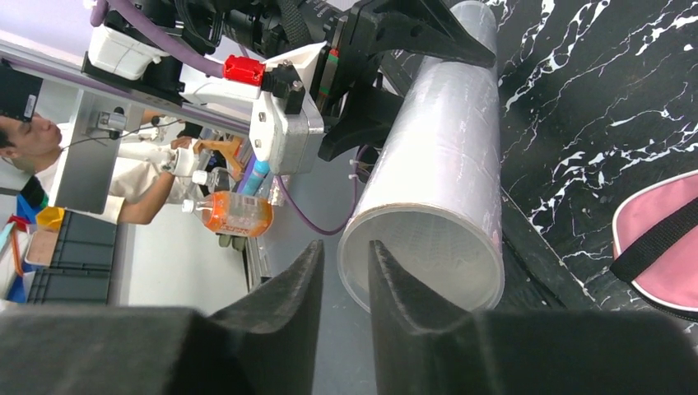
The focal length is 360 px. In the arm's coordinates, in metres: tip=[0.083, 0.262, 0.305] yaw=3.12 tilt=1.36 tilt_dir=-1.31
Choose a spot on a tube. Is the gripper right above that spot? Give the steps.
Tube: at (183, 53)
Going straight down, the gripper lands at: (352, 249)
Gap right in the picture ~ -0.049 m
Gap up in the picture ~ 0.100 m
Picture right, in the arm's axes = (cos(yaw), sin(yaw)) = (cos(3.12), sin(3.12)) = (-1.000, 0.022)
Picture up, in the arm's axes = (-sin(yaw), cos(yaw)) = (-0.022, -1.000)
Move = gap right * picture right + gap up * picture up = -0.049 * (-1.000, 0.022) + 0.100 * (-0.022, -1.000) = (0.047, -0.101) m
Goal = tip + move = (0.083, 0.262) + (0.047, -0.101) = (0.130, 0.161) m
Distance to move = sqrt(0.047**2 + (-0.101)**2) = 0.111 m
Lined up (within 0.02 m)? 0.111 >= 0.02, so no
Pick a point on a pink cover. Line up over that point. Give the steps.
Pink cover: at (667, 283)
Going straight down, the gripper lands at: (352, 249)
Gap right in the picture ~ 0.050 m
Gap up in the picture ~ 0.003 m
Picture right, in the arm's axes = (cos(yaw), sin(yaw)) = (cos(3.12), sin(3.12)) = (-1.000, 0.022)
Picture up, in the arm's axes = (-sin(yaw), cos(yaw)) = (-0.022, -1.000)
Move = gap right * picture right + gap up * picture up = 0.050 * (-1.000, 0.022) + 0.003 * (-0.022, -1.000) = (-0.050, -0.002) m
Goal = tip + move = (0.083, 0.262) + (-0.050, -0.002) = (0.033, 0.260) m
Distance to move = sqrt((-0.050)**2 + (-0.002)**2) = 0.050 m
Already lined up (within 0.02 m)? 0.050 >= 0.02, so no
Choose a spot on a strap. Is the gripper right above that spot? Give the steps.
Strap: at (655, 242)
Going straight down, the gripper lands at: (352, 249)
Gap right in the picture ~ 0.052 m
Gap up in the picture ~ 0.033 m
Picture right, in the arm's axes = (cos(yaw), sin(yaw)) = (cos(3.12), sin(3.12)) = (-1.000, 0.022)
Picture up, in the arm's axes = (-sin(yaw), cos(yaw)) = (-0.022, -1.000)
Move = gap right * picture right + gap up * picture up = 0.052 * (-1.000, 0.022) + 0.033 * (-0.022, -1.000) = (-0.053, -0.032) m
Goal = tip + move = (0.083, 0.262) + (-0.053, -0.032) = (0.030, 0.230) m
Distance to move = sqrt((-0.053)**2 + (-0.032)**2) = 0.062 m
Lined up (within 0.02 m)? 0.062 >= 0.02, so no
